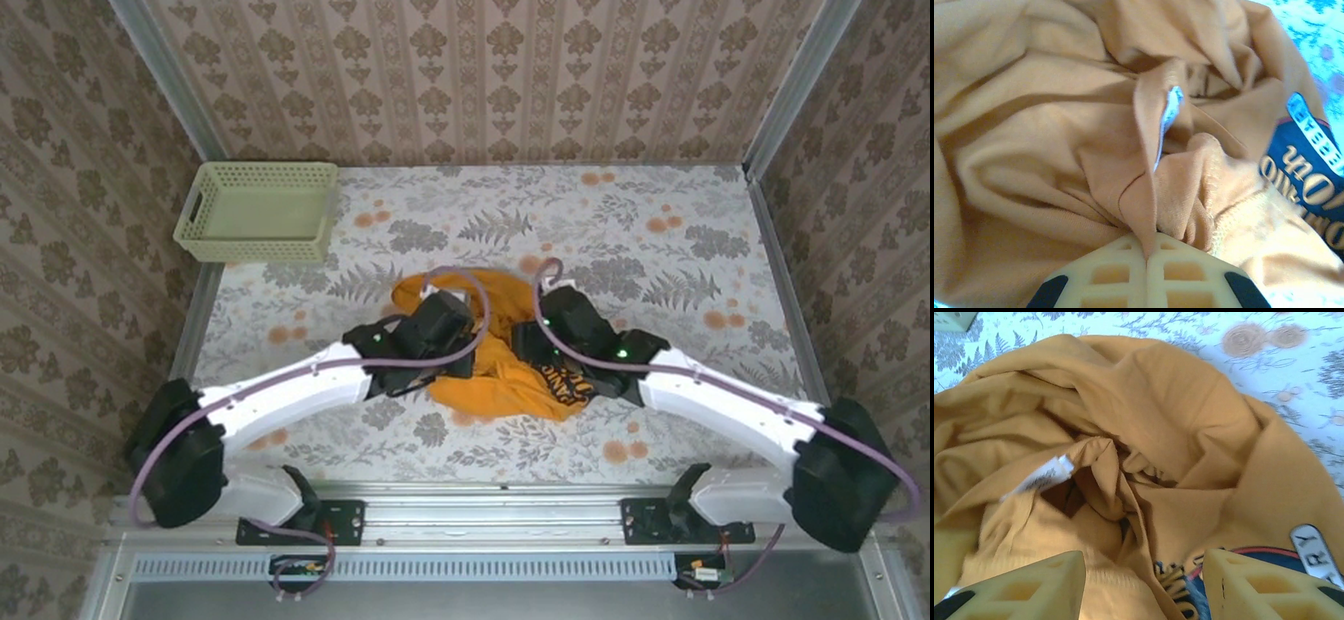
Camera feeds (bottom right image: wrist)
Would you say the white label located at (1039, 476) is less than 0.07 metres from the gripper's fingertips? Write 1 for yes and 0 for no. 0
